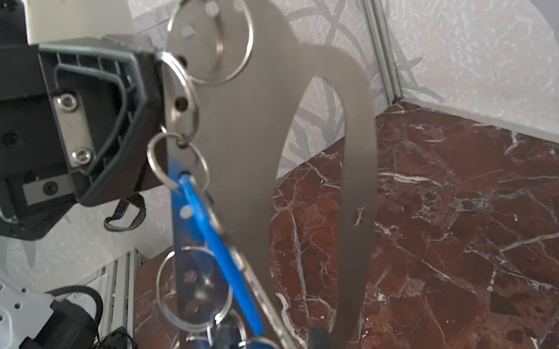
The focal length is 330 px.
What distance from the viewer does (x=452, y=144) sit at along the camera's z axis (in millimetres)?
614

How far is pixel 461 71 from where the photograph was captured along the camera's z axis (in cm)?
66.5

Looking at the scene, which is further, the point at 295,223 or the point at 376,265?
the point at 295,223

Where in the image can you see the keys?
(226, 259)

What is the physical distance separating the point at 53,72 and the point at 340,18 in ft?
2.441

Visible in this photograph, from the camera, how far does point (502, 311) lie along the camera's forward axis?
0.376 metres

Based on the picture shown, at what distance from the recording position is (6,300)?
382mm

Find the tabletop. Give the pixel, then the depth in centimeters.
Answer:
(527, 261), 40.5 centimeters

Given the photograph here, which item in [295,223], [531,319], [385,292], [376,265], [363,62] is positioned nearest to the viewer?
[531,319]

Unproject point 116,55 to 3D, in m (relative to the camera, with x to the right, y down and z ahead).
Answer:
(-0.048, -0.033, 0.094)

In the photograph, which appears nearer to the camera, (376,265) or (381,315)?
(381,315)

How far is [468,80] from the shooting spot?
660 millimetres

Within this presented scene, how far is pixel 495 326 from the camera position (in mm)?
367

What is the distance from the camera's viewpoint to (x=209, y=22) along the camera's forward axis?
0.086m

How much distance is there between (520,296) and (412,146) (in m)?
0.327

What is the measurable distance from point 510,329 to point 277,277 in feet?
0.969

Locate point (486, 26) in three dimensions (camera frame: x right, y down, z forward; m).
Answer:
(0.353, -0.239, 0.568)

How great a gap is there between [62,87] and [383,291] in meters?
0.423

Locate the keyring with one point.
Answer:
(248,51)

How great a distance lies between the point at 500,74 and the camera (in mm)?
596
